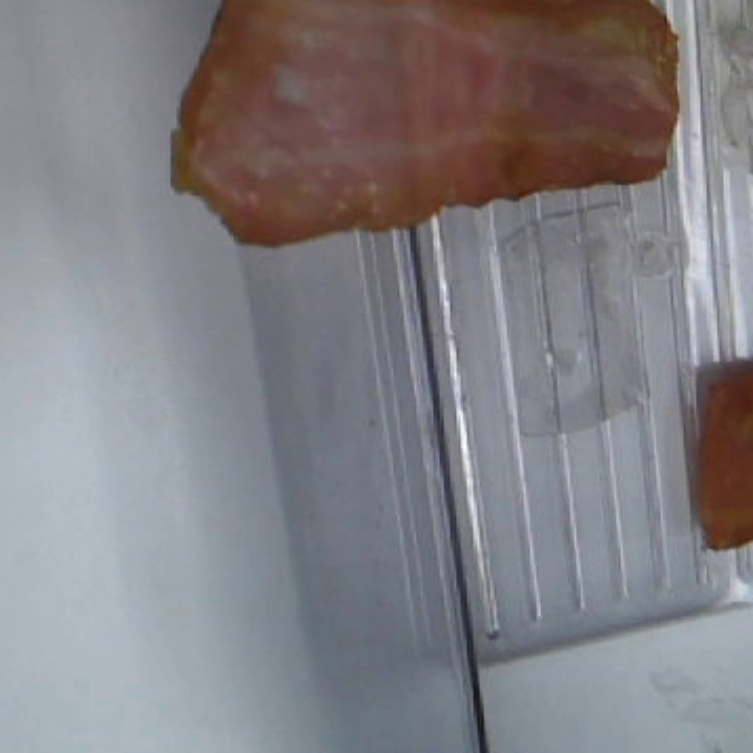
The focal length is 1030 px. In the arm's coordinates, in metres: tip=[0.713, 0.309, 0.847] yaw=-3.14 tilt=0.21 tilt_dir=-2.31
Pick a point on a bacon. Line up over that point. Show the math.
Bacon: at (371, 91)
Where the gripper would land: (273, 287)
Offset right in the picture ≈ 0.010 m
Offset up in the picture ≈ 0.047 m
Picture right, in the arm's axes = (cos(yaw), sin(yaw)) = (cos(-3.14), sin(-3.14)) = (-1.000, -0.002)
Picture up, in the arm's axes = (-sin(yaw), cos(yaw)) = (0.002, -1.000)
Move = offset right · picture right + offset up · picture up = 0.010 · (-1.000, -0.002) + 0.047 · (0.002, -1.000) = (-0.010, -0.047) m
New position = tip + move = (0.713, 0.309) + (-0.010, -0.047) = (0.703, 0.262) m
Length of the move = √((-0.010)² + (-0.047)²) = 0.048 m
Lined up already (within 0.02 m)? 0.048 ≥ 0.02, so no
